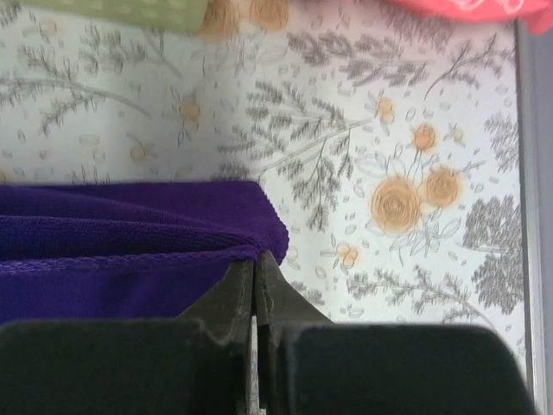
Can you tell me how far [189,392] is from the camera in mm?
33

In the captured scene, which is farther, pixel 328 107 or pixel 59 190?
pixel 328 107

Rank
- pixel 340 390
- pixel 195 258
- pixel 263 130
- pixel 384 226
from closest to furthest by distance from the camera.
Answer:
pixel 340 390, pixel 195 258, pixel 263 130, pixel 384 226

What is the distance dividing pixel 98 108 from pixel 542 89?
34.6 cm

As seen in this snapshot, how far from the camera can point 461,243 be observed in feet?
0.94

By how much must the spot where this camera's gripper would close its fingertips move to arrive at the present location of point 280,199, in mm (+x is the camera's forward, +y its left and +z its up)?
(98, -11, 25)

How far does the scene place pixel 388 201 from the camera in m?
0.27

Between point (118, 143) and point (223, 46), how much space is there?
9.2 centimetres

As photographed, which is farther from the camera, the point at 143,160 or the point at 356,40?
the point at 356,40

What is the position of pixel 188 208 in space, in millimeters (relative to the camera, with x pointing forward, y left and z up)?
(223, 53, -1)

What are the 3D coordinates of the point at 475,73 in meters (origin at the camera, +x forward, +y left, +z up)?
(0.295, -0.153, 0.103)

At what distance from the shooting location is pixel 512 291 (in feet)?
0.97

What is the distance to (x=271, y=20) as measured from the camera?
0.25 metres

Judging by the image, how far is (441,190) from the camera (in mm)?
282

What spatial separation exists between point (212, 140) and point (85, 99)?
78 mm

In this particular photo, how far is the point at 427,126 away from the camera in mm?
281

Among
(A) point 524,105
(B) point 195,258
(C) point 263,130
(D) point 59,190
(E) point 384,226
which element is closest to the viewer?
(B) point 195,258

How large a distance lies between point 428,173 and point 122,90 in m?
0.22

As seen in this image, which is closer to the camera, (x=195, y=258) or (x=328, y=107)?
(x=195, y=258)

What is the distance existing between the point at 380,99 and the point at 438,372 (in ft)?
0.86

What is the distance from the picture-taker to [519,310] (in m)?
0.30

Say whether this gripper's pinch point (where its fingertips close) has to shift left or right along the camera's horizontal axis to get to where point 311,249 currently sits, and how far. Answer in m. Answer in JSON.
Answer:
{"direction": "right", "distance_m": 0.032}

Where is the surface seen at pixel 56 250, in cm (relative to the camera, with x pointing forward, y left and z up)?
(14.3, 8.7, -1.7)

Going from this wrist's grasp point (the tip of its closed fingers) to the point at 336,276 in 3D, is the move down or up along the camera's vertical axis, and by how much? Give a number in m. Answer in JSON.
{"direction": "down", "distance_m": 0.027}

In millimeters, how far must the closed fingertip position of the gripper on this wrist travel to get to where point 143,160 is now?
115

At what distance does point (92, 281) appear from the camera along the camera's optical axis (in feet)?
0.68

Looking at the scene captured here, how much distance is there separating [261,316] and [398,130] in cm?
22.6
